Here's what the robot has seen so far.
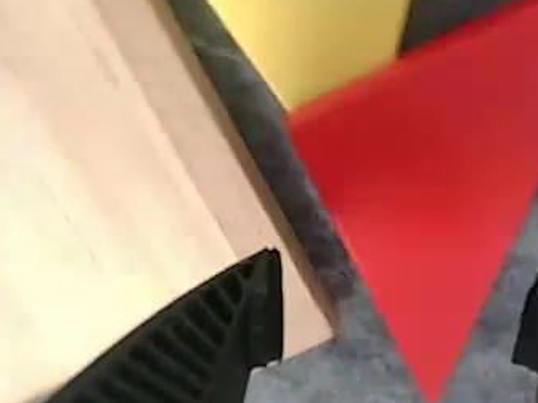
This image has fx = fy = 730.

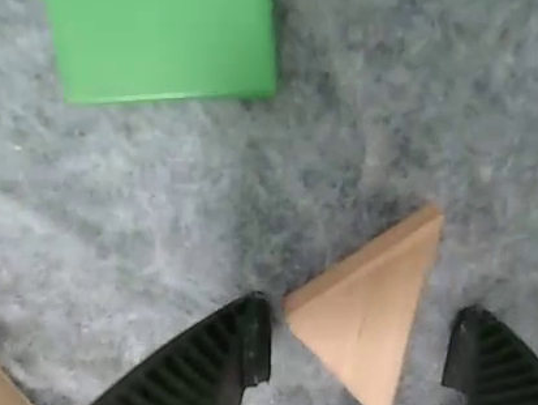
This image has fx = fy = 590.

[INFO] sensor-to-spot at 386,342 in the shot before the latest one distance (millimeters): 159
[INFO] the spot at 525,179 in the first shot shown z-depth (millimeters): 133
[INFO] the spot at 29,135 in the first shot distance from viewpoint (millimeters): 154
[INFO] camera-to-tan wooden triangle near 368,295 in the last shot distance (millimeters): 110
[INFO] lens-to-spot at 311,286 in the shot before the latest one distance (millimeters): 149
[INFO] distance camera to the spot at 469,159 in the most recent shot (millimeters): 106
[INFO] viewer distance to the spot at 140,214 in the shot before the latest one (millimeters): 157
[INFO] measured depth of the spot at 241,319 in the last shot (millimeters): 113
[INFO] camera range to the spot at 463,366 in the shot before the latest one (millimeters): 158
